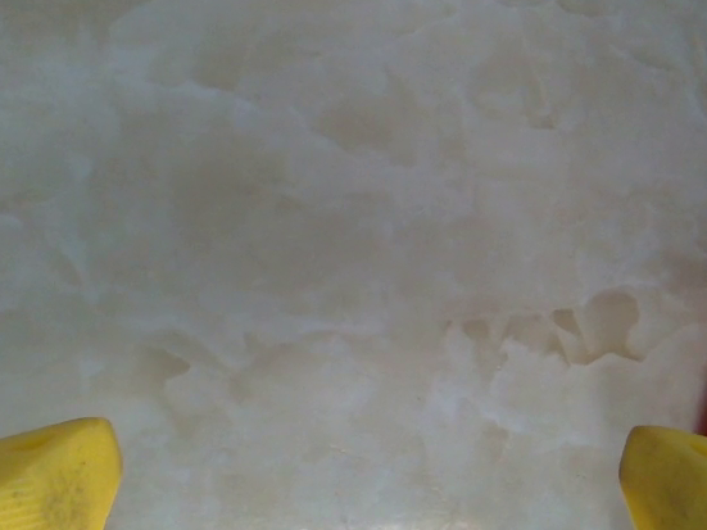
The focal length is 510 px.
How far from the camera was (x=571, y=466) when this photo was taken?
179mm

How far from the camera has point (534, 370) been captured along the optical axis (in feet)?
0.571

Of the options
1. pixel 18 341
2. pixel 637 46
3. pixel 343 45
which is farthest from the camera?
pixel 637 46

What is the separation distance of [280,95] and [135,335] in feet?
0.256

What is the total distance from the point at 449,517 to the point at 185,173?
0.444 ft

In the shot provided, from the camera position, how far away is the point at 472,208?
16.6 cm

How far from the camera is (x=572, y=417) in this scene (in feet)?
0.588

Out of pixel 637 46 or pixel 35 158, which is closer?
pixel 35 158

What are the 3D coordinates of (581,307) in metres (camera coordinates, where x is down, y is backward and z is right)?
(0.015, -0.180, 0.083)

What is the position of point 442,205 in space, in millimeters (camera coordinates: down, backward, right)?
(-19, -163, 29)

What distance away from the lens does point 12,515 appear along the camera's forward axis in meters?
0.069

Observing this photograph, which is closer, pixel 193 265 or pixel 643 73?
pixel 193 265

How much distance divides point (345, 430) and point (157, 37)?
0.406 ft

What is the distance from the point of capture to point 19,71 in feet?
0.417

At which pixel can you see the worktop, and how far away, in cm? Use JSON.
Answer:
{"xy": [349, 184], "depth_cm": 15.3}

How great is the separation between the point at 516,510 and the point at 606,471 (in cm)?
4.0

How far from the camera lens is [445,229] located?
16.3 cm

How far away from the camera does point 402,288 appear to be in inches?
6.25
